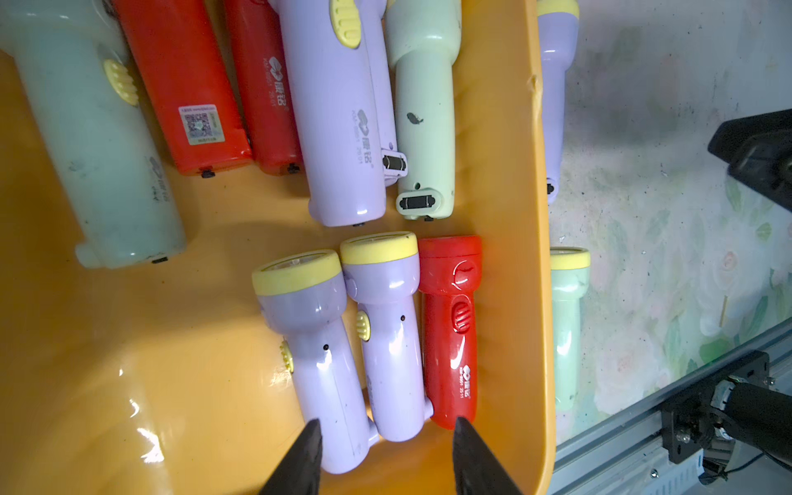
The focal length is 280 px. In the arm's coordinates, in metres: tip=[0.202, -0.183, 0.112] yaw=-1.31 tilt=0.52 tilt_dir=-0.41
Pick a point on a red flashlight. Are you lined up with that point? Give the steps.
Red flashlight: at (449, 256)
Spot straight below the gripper: (350, 355)
Gap right in the picture ≈ 0.059 m
Gap up in the picture ≈ 0.050 m
Picture right, in the arm's axes = (cos(yaw), sin(yaw)) = (cos(-1.31), sin(-1.31)) = (0.258, -0.966)
Picture up, in the arm's axes = (-sin(yaw), cos(yaw)) = (0.966, 0.258)
Move = gap right × picture right + gap up × picture up = 0.059 × (0.258, -0.966) + 0.050 × (0.966, 0.258) = (0.064, -0.044) m
Goal = tip + move = (0.202, -0.183) + (0.064, -0.044) = (0.266, -0.227) m
Length of the move = √(0.064² + (-0.044)²) = 0.078 m
Lined up (within 0.02 m)? 0.078 ≥ 0.02, so no
